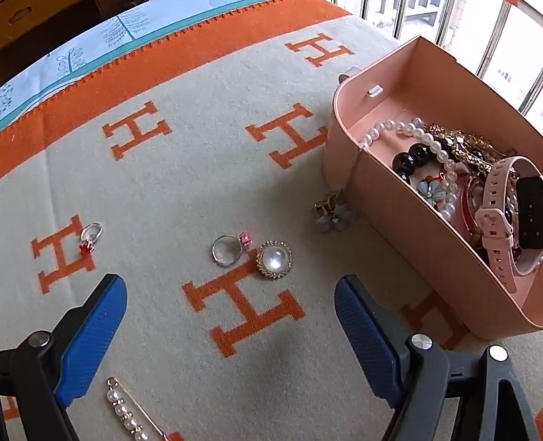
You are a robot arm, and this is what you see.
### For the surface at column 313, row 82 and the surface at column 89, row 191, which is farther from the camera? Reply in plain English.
Measured from the camera, the farther of the surface at column 313, row 82 and the surface at column 89, row 191 is the surface at column 313, row 82.

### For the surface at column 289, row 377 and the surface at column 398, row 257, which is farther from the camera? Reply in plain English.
Measured from the camera, the farther of the surface at column 289, row 377 and the surface at column 398, row 257 is the surface at column 398, row 257.

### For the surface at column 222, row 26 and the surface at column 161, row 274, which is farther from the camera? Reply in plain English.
Measured from the camera, the farther of the surface at column 222, row 26 and the surface at column 161, row 274 is the surface at column 222, row 26.

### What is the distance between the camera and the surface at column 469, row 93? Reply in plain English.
The picture puts the surface at column 469, row 93 at a depth of 171 millimetres.

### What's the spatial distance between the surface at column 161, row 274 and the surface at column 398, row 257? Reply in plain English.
The real-world distance between the surface at column 161, row 274 and the surface at column 398, row 257 is approximately 131 millimetres.

